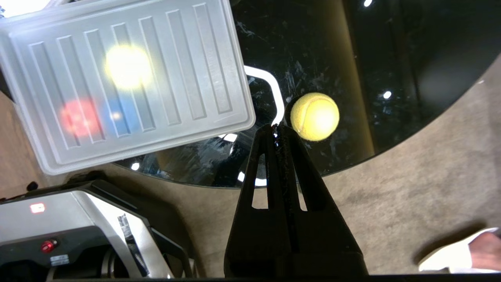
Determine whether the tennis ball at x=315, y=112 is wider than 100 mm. no
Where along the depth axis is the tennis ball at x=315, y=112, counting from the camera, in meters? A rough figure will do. ~0.32 m
